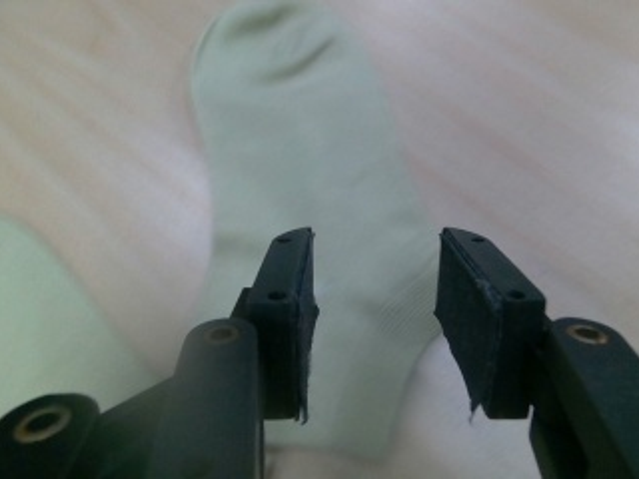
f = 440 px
- Which object lies further away from the lens, the surface at (16, 198) or the surface at (290, 44)? Answer in JSON.
- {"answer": "surface at (290, 44)"}
- How far into the scene is the surface at (218, 136), counting from the camera in inches? Answer in JSON.
- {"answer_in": 7}
- Say the depth of the surface at (254, 190). Answer in inches. Answer in JSON.
- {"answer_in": 7}
- How far back from the lens is the surface at (328, 190) in inches? Answer in JSON.
- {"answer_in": 6}
- Is the gap between the camera and the surface at (576, 88) smaller than 2.9 inches? Answer in JSON.
- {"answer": false}
- Say the depth of the surface at (632, 74). Answer in inches. Answer in JSON.
- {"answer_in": 7}
